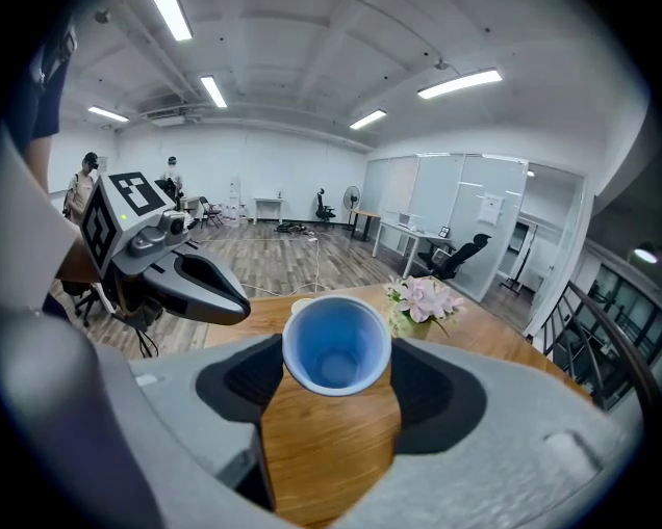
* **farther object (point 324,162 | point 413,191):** point 324,162
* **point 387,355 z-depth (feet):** 0.3
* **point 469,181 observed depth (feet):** 6.7
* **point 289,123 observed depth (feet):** 11.1
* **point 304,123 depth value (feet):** 11.5
